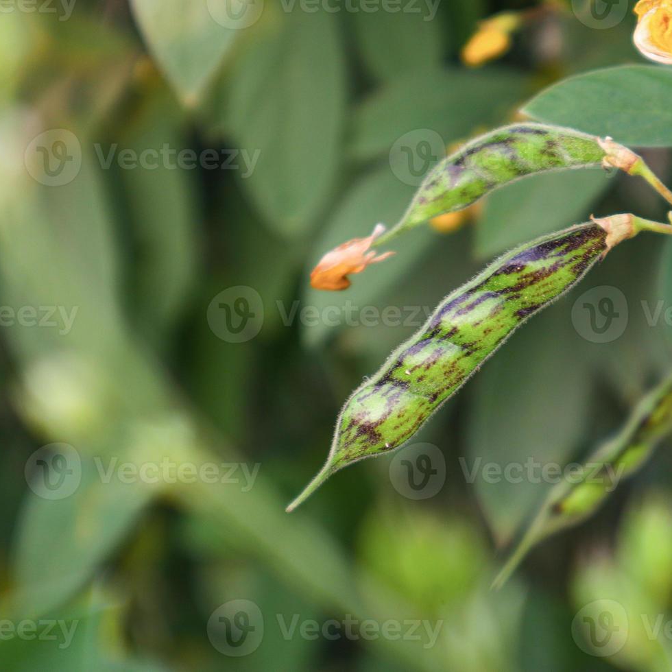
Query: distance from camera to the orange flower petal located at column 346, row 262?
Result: 8.5 inches
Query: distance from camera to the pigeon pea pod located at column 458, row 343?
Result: 7.9 inches
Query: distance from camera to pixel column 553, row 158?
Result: 8.2 inches
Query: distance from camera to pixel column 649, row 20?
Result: 8.1 inches
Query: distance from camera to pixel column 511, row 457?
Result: 13.6 inches
